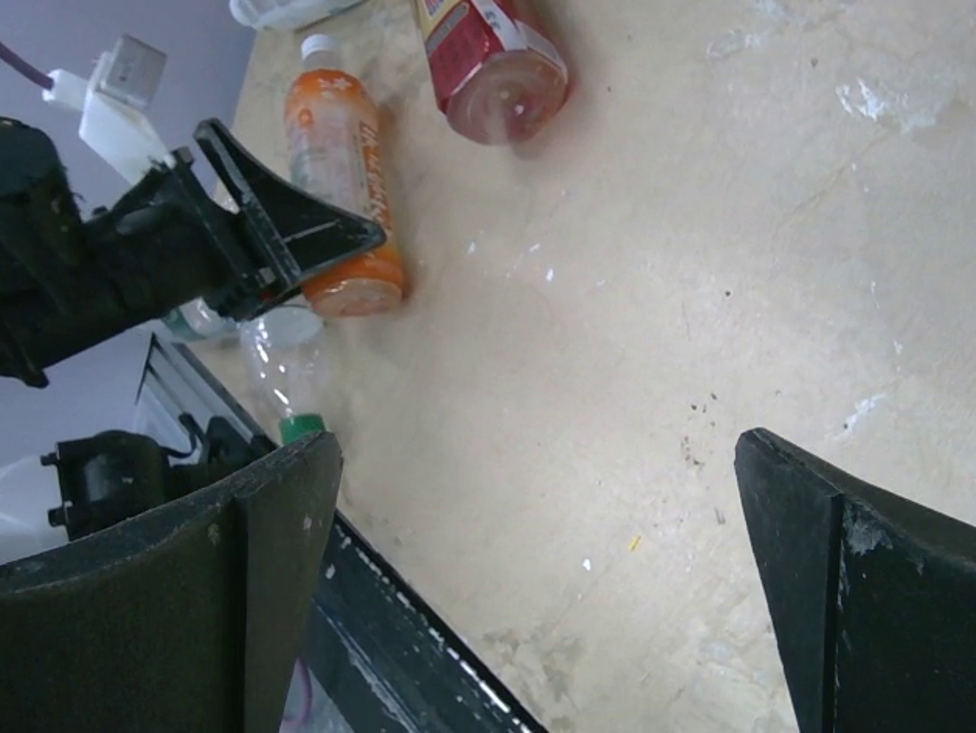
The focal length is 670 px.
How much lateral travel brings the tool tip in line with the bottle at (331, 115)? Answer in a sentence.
To line the gripper up with the bottle at (331, 115), it needs to move 14.2 cm left.
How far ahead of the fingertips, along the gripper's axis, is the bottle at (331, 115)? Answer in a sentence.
The approach-axis offset between the TCP and the bottle at (331, 115) is 33.9 cm.
